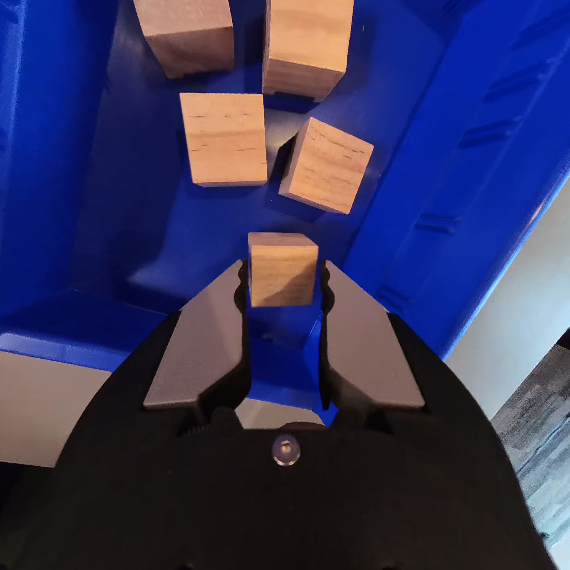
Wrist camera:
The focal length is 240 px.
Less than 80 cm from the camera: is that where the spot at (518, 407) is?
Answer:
No
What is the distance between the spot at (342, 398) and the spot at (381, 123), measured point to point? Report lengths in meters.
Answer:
They're about 0.182 m apart.
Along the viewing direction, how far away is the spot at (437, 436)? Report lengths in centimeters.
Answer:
That's 5.6 cm.
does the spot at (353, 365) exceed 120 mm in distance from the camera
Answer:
No
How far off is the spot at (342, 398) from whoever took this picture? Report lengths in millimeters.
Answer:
Approximately 70 mm.
